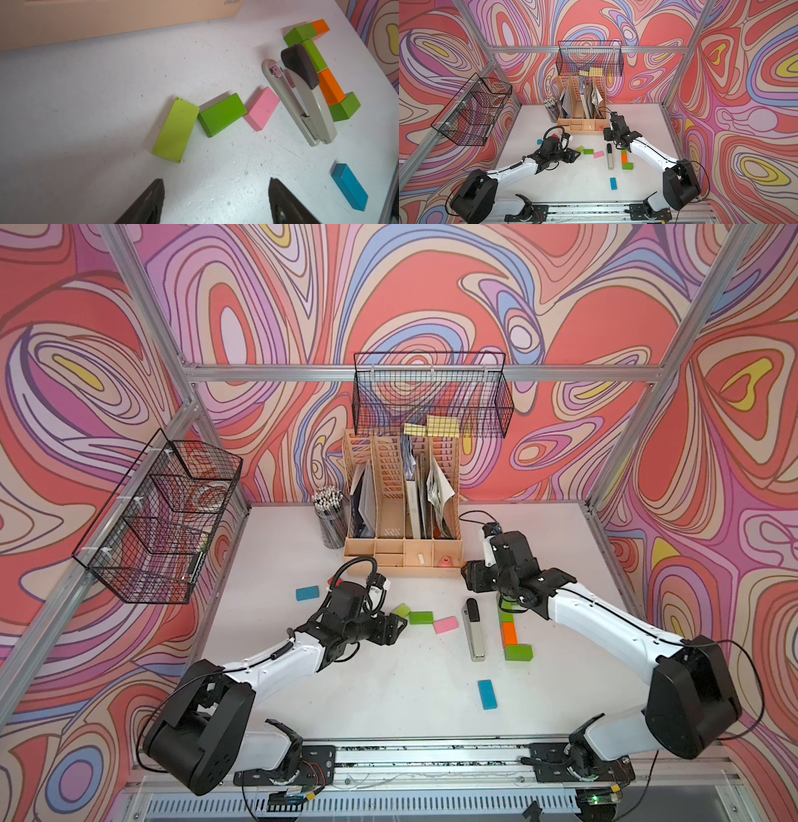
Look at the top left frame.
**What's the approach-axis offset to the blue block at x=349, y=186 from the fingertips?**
8.5 centimetres.

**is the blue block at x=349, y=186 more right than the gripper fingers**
Yep.

